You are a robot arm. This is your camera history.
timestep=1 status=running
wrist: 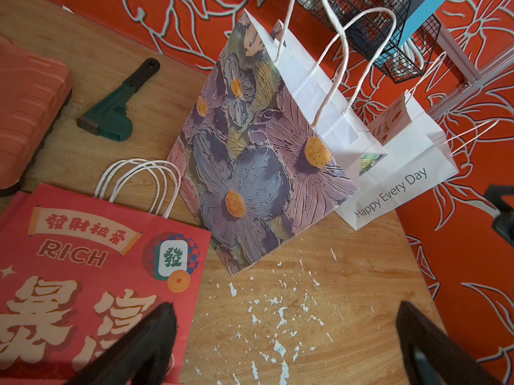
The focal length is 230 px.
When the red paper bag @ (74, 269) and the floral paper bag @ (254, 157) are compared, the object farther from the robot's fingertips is the red paper bag.
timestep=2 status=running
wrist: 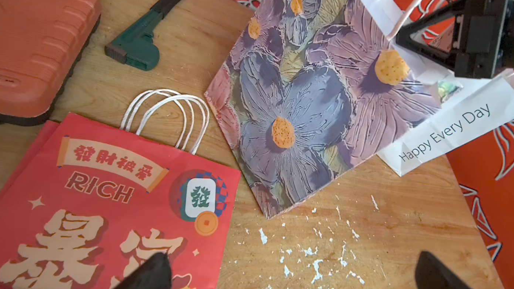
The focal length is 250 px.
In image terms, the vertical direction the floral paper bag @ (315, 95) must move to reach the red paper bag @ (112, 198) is down.
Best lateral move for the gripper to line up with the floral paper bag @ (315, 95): right.
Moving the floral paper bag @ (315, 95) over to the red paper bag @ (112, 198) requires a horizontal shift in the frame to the left.
